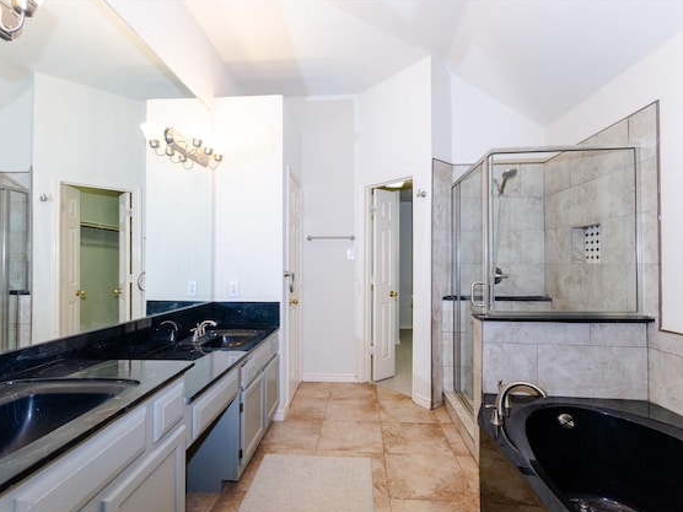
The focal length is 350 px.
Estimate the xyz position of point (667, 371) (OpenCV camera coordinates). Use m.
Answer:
(1.70, 0.60, 1.95)

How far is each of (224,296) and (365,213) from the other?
1617 millimetres

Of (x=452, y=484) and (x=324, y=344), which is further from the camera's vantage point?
(x=324, y=344)

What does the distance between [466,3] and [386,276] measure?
2420mm

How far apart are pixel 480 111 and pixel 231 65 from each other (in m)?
2.33

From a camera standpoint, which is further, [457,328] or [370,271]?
[370,271]

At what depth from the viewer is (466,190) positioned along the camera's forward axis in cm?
296

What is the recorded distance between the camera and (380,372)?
3760 mm

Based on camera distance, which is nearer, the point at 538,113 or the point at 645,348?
the point at 645,348

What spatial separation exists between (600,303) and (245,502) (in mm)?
2406

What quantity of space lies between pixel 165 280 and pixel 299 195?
165 centimetres

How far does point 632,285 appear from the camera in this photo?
2.18 meters

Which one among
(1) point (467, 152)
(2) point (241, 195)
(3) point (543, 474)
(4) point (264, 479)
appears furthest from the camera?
(1) point (467, 152)

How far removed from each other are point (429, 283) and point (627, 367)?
4.53ft

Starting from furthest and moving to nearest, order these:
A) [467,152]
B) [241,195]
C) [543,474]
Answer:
1. [467,152]
2. [241,195]
3. [543,474]

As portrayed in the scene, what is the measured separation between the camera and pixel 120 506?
995 millimetres

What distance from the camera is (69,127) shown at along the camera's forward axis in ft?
4.58

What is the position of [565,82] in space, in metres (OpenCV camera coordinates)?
(1.61, -1.25, 2.65)

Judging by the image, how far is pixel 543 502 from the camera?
116cm

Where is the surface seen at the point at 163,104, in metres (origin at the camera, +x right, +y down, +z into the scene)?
(-1.10, -0.93, 2.14)

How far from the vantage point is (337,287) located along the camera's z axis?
3682 millimetres

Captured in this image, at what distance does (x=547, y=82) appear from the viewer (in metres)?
2.77

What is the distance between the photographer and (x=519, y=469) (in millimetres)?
1343
